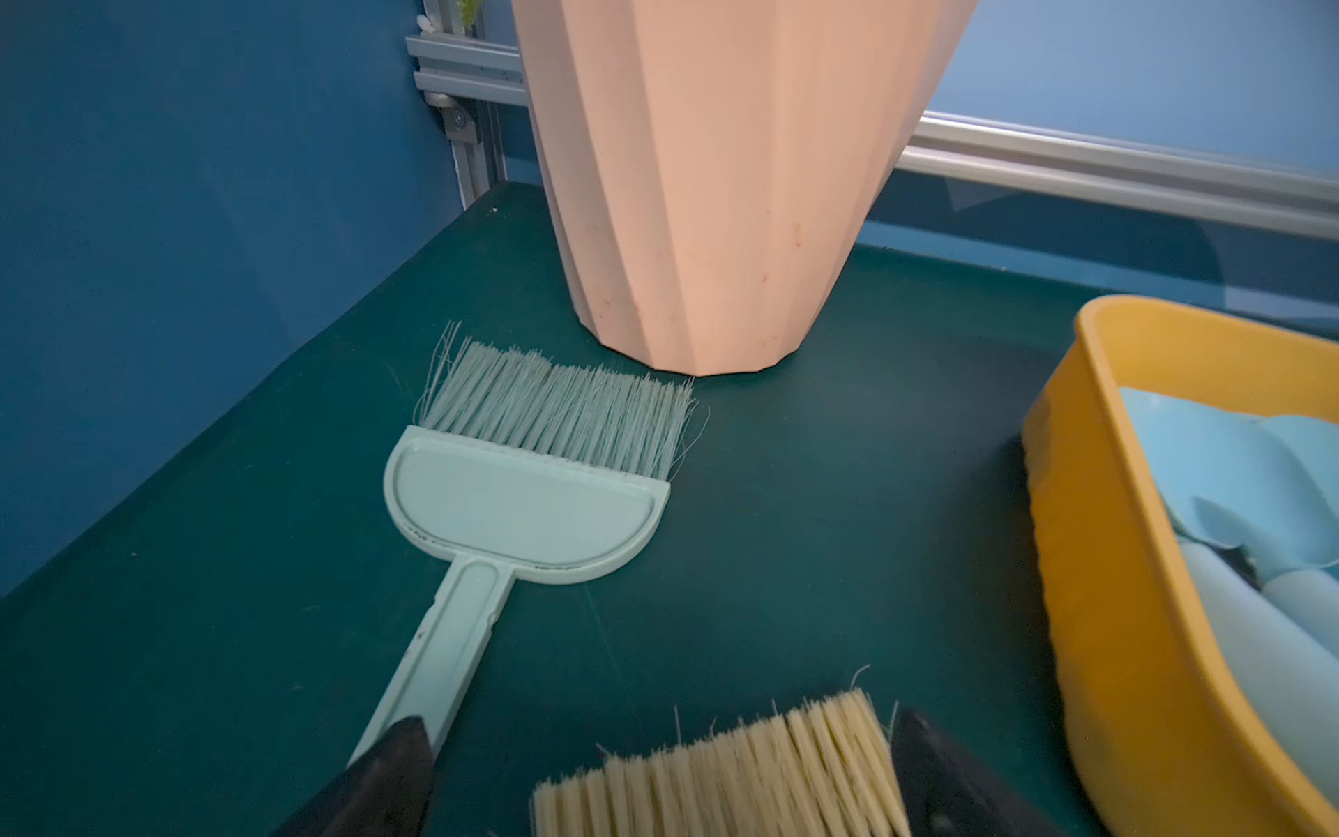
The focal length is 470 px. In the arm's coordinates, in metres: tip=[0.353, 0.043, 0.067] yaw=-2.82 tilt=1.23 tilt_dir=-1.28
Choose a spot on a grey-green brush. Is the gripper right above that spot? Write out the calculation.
Grey-green brush: pixel (528, 506)
Going straight down, the gripper lands at: (648, 766)
Offset right in the image: about -0.048 m
Offset up in the image: about 0.078 m
Image right, in the arm's axes = (cos(yaw), sin(yaw)) = (cos(-2.82), sin(-2.82)) = (-0.949, -0.316)
Image up, in the arm's axes = (-sin(yaw), cos(yaw)) = (0.316, -0.949)
Move = offset right * image right + offset up * image up = -0.048 * (-0.949, -0.316) + 0.078 * (0.316, -0.949) = (0.070, -0.059) m
Target = tip + move = (0.353, 0.043) + (0.070, -0.059) = (0.423, -0.016) m
Distance to move = sqrt(0.070^2 + (-0.059)^2) = 0.092 m
Lined up (within 0.02 m)? 0.092 >= 0.02, so no
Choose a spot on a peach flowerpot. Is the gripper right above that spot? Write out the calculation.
Peach flowerpot: pixel (709, 182)
Going straight down, the gripper lands at: (648, 766)
Offset right in the image: about 0.013 m
Offset up in the image: about 0.154 m
Image right, in the arm's axes = (cos(yaw), sin(yaw)) = (cos(-2.82), sin(-2.82)) = (-0.949, -0.316)
Image up, in the arm's axes = (-sin(yaw), cos(yaw)) = (0.316, -0.949)
Move = offset right * image right + offset up * image up = 0.013 * (-0.949, -0.316) + 0.154 * (0.316, -0.949) = (0.036, -0.150) m
Target = tip + move = (0.353, 0.043) + (0.036, -0.150) = (0.389, -0.107) m
Distance to move = sqrt(0.036^2 + (-0.150)^2) = 0.154 m
Lined up (within 0.02 m)? 0.154 >= 0.02, so no
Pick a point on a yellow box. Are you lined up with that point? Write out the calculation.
Yellow box: pixel (1101, 551)
Going straight down, the gripper lands at: (648, 766)
Offset right in the image: about 0.139 m
Offset up in the image: about 0.050 m
Image right, in the arm's axes = (cos(yaw), sin(yaw)) = (cos(-2.82), sin(-2.82)) = (-0.949, -0.316)
Image up, in the arm's axes = (-sin(yaw), cos(yaw)) = (0.316, -0.949)
Move = offset right * image right + offset up * image up = 0.139 * (-0.949, -0.316) + 0.050 * (0.316, -0.949) = (-0.116, -0.091) m
Target = tip + move = (0.353, 0.043) + (-0.116, -0.091) = (0.237, -0.048) m
Distance to move = sqrt((-0.116)^2 + (-0.091)^2) = 0.147 m
Lined up (within 0.02 m)? 0.147 >= 0.02, so no
